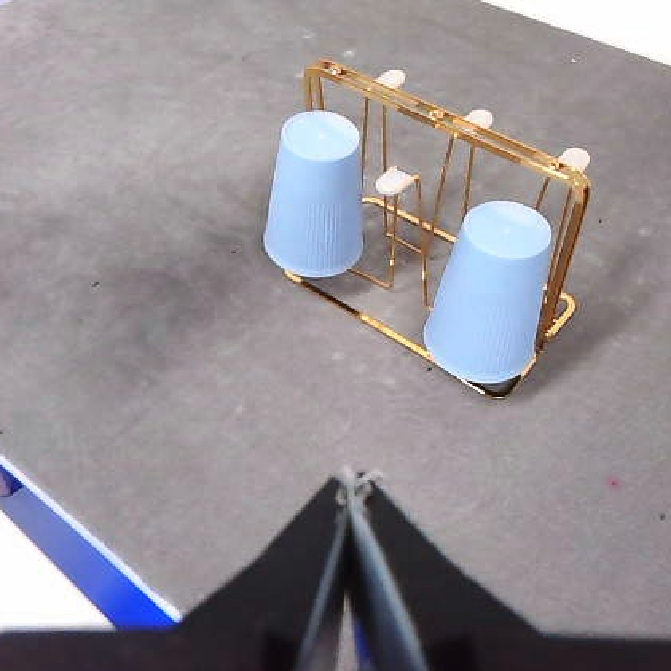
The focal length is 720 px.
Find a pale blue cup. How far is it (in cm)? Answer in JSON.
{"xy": [314, 220], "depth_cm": 51.0}
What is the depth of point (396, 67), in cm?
81.4
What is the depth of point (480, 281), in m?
0.452
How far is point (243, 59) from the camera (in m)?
0.824
